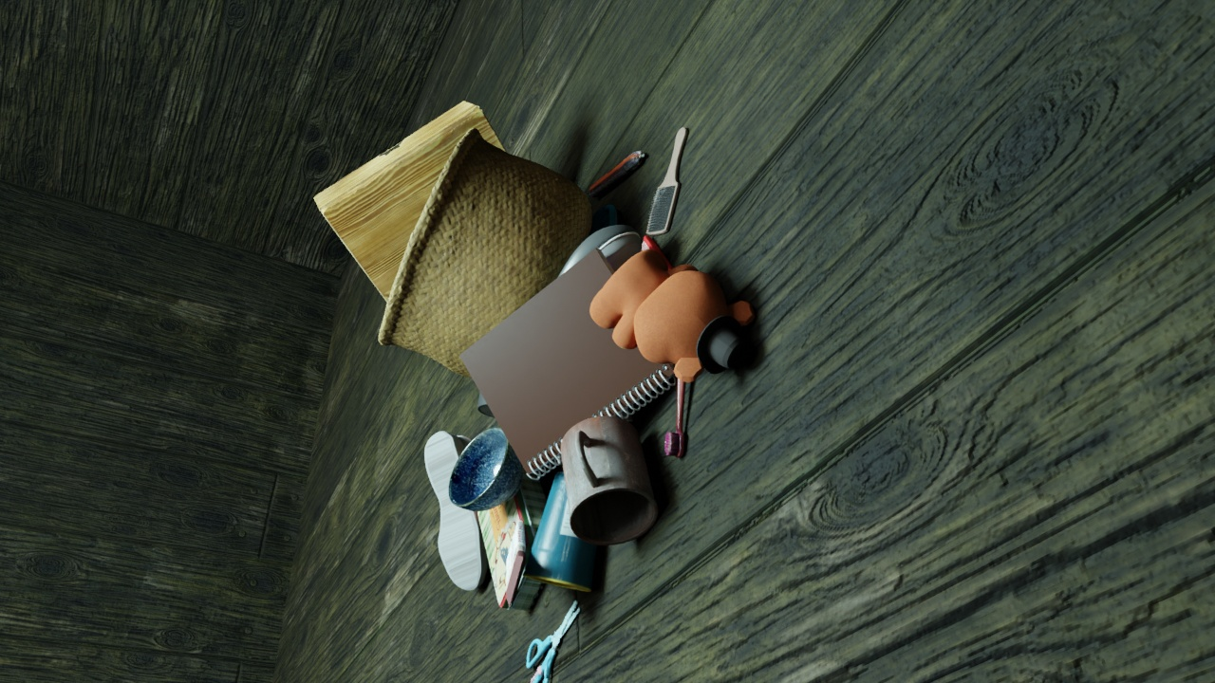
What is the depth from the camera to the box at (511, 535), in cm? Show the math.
Edge pixels: (524, 478), (515, 608)
True size across the view ≈ 17.4 cm
Size in pixels = √((524 - 515)² + (608 - 478)²) = 130 px
Focal length ≈ 870 px
Distance from the camera = focal length × true size / size in pixels = 870 × 17.4 / 130 = 116.4 cm
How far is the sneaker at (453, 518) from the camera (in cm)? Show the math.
Edge pixels: (443, 430), (464, 590)
True size across the view ≈ 24.3 cm
Size in pixels = √((464 - 443)² + (590 - 430)²) = 161 px
Distance from the camera = focal length × true size / size in pixels = 870 × 24.3 / 161 = 131.3 cm
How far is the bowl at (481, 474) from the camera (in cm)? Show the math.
Edge pixels: (486, 429), (486, 510)
True size across the view ≈ 10.4 cm
Size in pixels = 510 - 429 = 81 px
Distance from the camera = focal length × true size / size in pixels = 870 × 10.4 / 81 = 111.7 cm
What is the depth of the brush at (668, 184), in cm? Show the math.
Edge pixels: (682, 127), (656, 237)
True size across the view ≈ 13.7 cm
Size in pixels = √((682 - 656)² + (237 - 127)²) = 113 px
Distance from the camera = focal length × true size / size in pixels = 870 × 13.7 / 113 = 105.5 cm
